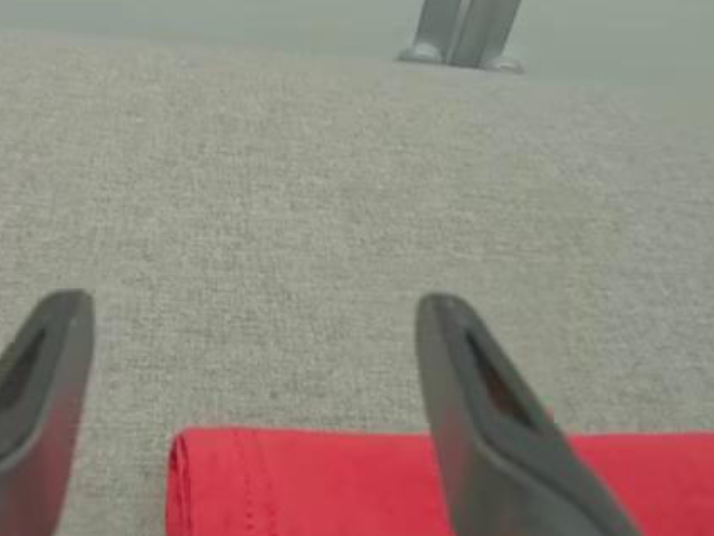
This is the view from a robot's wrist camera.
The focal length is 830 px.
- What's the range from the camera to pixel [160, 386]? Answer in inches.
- 8.3 inches
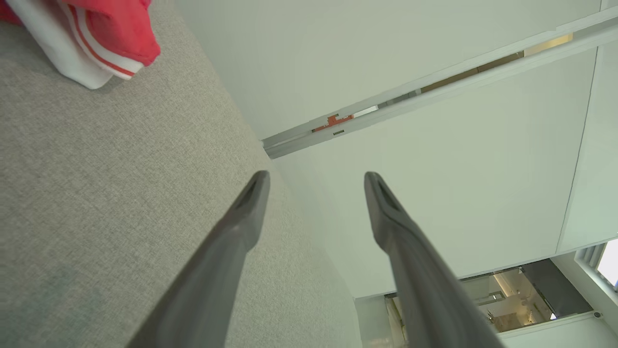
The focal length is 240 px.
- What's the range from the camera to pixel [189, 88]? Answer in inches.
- 11.2 inches
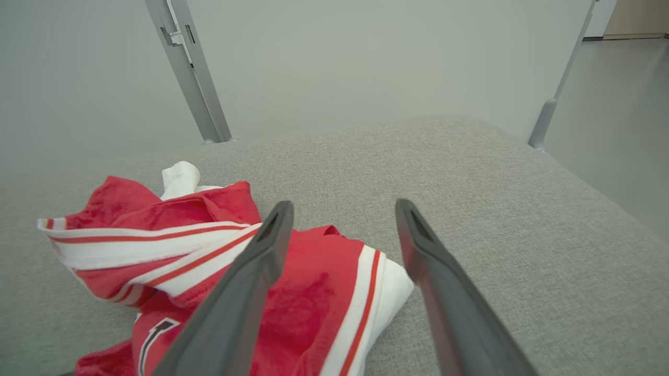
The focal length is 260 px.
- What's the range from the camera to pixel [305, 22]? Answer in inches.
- 21.3 inches
